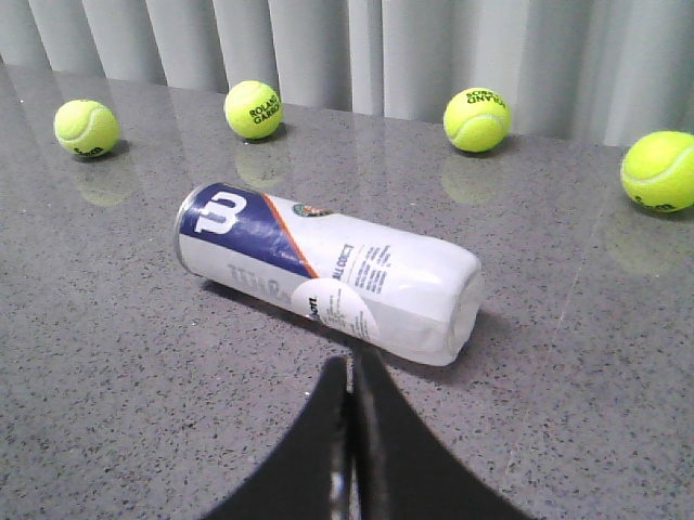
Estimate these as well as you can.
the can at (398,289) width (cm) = 6.8
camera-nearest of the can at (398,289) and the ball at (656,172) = can
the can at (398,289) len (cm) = 20.9
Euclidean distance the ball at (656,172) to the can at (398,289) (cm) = 27.8
